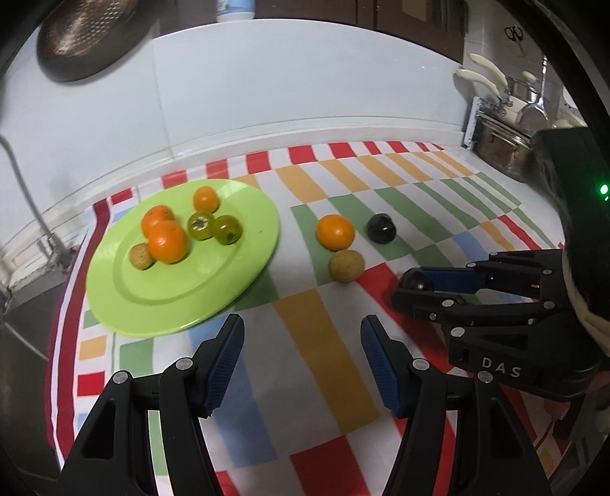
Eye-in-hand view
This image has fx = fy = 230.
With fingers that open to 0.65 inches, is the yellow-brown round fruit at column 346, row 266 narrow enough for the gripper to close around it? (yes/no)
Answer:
No
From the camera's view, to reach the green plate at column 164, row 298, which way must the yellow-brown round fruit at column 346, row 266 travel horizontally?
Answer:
left
